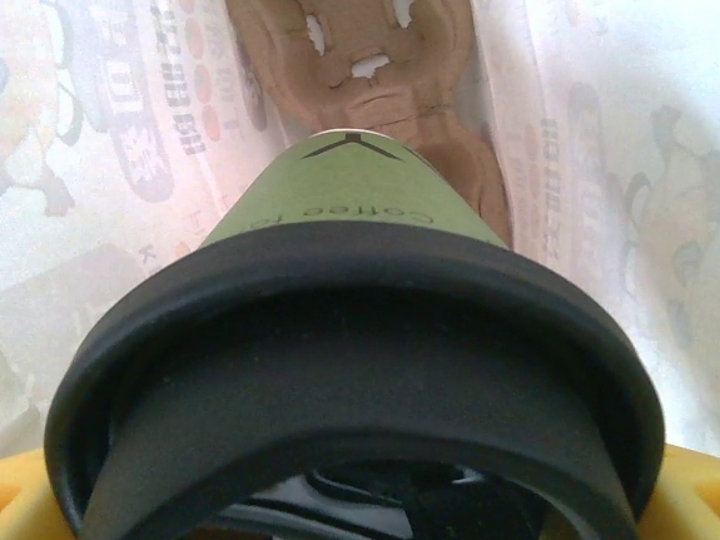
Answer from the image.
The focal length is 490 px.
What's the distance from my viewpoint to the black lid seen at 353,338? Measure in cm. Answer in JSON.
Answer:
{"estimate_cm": 5.3}
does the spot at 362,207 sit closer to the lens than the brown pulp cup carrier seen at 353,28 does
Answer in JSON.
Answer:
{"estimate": true}
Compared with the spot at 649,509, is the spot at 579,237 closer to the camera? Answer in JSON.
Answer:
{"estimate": false}
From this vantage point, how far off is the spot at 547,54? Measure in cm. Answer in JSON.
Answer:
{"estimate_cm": 15.8}
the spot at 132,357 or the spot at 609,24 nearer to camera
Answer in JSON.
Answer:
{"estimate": "spot at 132,357"}
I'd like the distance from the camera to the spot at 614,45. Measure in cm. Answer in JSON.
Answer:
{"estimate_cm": 11.9}
